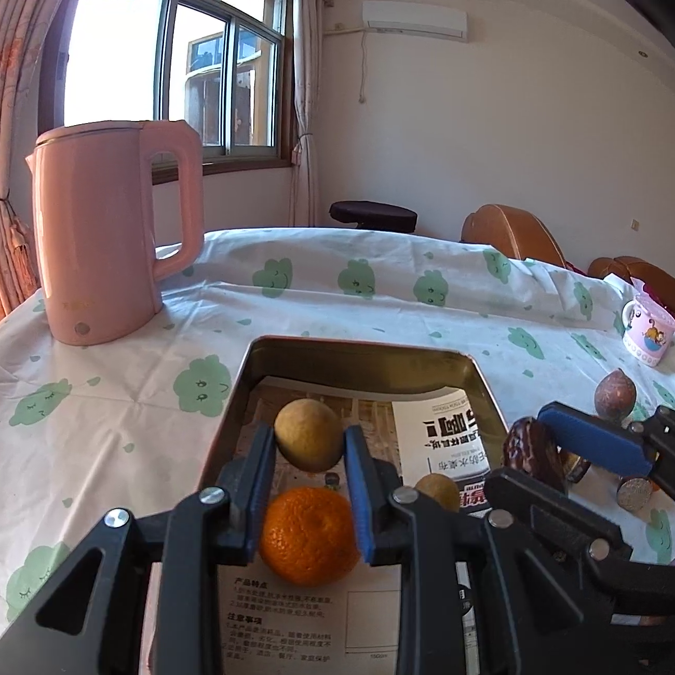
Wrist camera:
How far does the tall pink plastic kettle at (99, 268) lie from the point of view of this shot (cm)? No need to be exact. ~24cm.
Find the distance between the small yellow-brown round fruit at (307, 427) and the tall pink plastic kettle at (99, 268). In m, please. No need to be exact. ~0.26m.
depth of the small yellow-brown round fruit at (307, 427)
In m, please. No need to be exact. ~0.11m.
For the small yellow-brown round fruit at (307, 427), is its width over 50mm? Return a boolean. False
